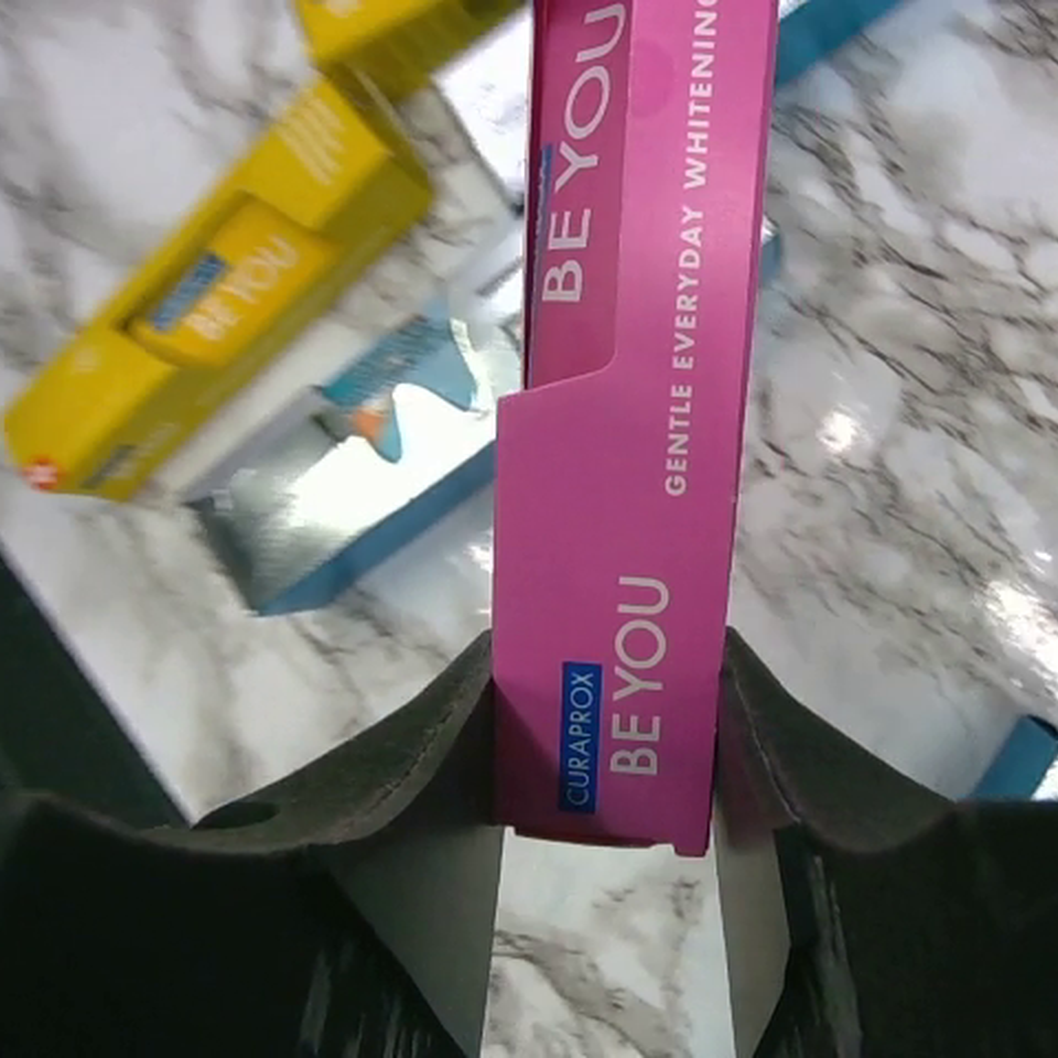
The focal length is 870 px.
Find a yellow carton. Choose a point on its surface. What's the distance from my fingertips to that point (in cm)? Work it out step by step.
Where the fingertips would meet: pixel (609, 648), depth ~ 14.9 cm
Yellow carton: pixel (327, 188), depth ~ 25.8 cm
Forward = object depth - fingertip depth = 25.8 - 14.9 = 10.9 cm
Right of the fingertips ~ -8.9 cm
Down from the fingertips ~ -12.3 cm
Total distance = sqrt(forward**2 + right**2 + down**2) = sqrt(10.9**2 + (-8.9)**2 + (-12.3)**2) = 18.7 cm
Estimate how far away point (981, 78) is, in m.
0.251
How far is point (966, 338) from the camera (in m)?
0.249
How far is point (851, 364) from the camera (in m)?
0.256
